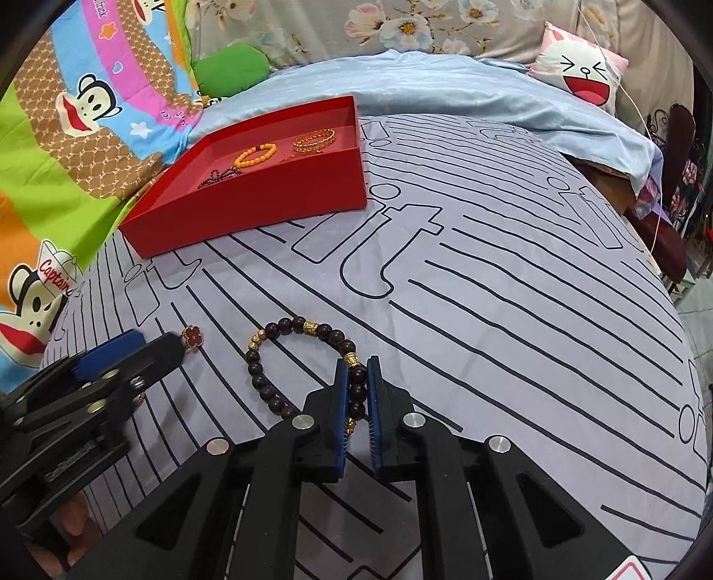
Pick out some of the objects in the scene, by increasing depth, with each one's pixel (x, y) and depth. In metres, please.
- black bracelet: [358, 391], 0.113 m
- red box: [173, 214], 0.185 m
- black bracelet: [215, 176], 0.278 m
- gold bracelet: [301, 145], 0.295 m

